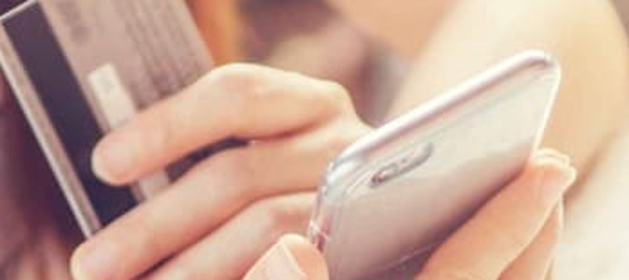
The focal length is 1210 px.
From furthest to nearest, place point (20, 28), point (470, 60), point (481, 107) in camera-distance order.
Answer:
point (470, 60), point (20, 28), point (481, 107)

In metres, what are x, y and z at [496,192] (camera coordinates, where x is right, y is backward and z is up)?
(0.07, -0.48, -0.02)

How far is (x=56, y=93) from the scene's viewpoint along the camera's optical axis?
520 millimetres

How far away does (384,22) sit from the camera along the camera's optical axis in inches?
33.3

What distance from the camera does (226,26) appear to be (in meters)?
0.85

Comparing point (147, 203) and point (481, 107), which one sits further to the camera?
point (147, 203)

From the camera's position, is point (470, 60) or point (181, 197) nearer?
point (181, 197)

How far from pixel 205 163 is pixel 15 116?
0.25 metres

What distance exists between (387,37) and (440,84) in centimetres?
18

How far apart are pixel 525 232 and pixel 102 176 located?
179 millimetres

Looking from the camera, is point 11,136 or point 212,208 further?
point 11,136

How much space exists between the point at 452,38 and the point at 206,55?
21cm

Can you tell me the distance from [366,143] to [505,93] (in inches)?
2.2

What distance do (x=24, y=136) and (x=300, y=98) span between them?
10.5 inches

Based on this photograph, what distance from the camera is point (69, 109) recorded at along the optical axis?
0.52 m

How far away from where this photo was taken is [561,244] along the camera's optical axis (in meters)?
0.71

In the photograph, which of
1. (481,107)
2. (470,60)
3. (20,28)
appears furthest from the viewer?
(470,60)

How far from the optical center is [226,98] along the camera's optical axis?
0.52 m

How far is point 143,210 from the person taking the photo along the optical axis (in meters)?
0.52

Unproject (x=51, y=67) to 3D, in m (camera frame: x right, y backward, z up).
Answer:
(-0.11, -0.52, 0.03)

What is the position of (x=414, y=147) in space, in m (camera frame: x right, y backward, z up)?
(0.03, -0.41, 0.00)

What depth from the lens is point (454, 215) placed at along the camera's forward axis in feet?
1.56

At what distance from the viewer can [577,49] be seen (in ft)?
2.37
